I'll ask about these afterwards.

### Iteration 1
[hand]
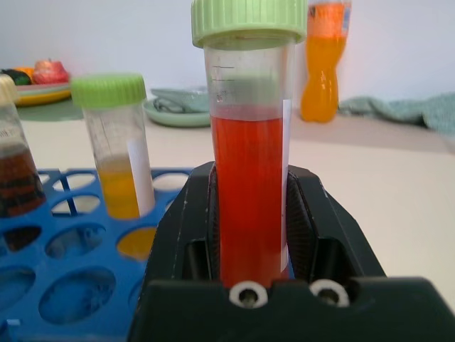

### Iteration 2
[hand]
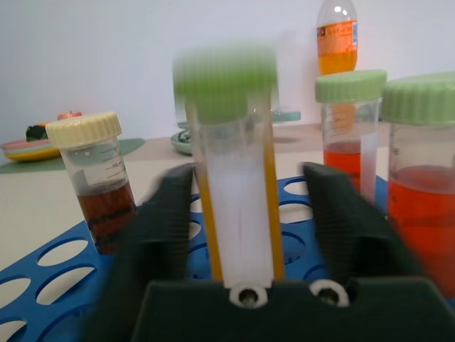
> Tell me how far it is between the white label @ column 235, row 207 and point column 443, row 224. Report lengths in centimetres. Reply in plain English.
As the crow flies, the white label @ column 235, row 207 to point column 443, row 224 is 7.3 cm.
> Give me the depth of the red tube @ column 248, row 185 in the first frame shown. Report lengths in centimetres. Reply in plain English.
The estimated depth of the red tube @ column 248, row 185 in the first frame shown from the camera is 8.8 cm.
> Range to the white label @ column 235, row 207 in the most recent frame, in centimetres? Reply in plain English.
The white label @ column 235, row 207 in the most recent frame has a depth from the camera of 10.7 cm.
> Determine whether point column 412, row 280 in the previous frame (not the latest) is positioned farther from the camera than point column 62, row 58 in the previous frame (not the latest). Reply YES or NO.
NO.
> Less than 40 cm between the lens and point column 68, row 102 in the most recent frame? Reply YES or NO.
NO.
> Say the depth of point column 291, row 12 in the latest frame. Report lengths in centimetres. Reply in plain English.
The picture puts point column 291, row 12 in the latest frame at a depth of 52.6 cm.
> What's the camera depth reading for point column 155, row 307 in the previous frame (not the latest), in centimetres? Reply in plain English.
Point column 155, row 307 in the previous frame (not the latest) sits 5.5 cm from the camera.
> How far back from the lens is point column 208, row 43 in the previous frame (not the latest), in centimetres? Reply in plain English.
Point column 208, row 43 in the previous frame (not the latest) appears at a camera distance of 7.9 cm.
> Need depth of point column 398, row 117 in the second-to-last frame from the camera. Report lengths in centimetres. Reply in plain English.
From the look of it, point column 398, row 117 in the second-to-last frame is 45.8 cm from the camera.
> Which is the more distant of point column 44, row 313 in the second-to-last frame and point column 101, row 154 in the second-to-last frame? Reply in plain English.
Checking point column 44, row 313 in the second-to-last frame against point column 101, row 154 in the second-to-last frame, the farther from the camera turns out to be point column 101, row 154 in the second-to-last frame.
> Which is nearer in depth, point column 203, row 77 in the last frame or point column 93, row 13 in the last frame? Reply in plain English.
Of point column 93, row 13 in the last frame and point column 203, row 77 in the last frame, the one nearer the lens is point column 203, row 77 in the last frame.
